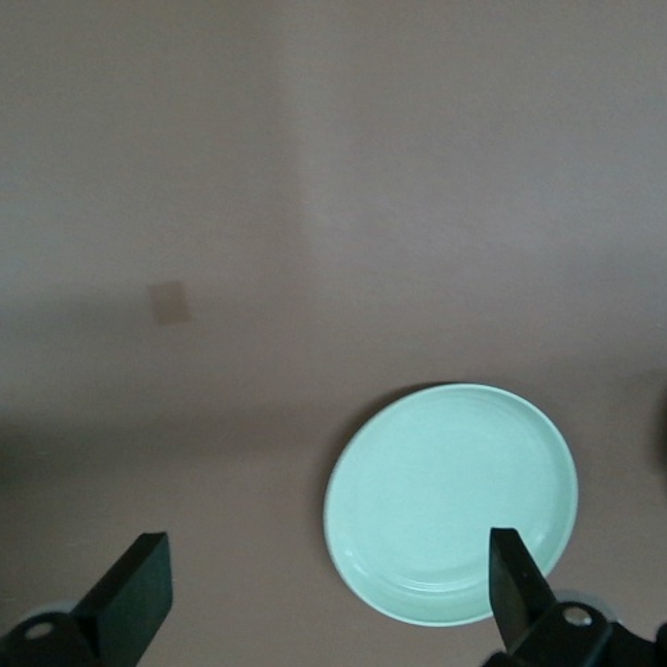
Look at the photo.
The distance separating the mint-green plate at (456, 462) from the fingertips is 27.6 cm.
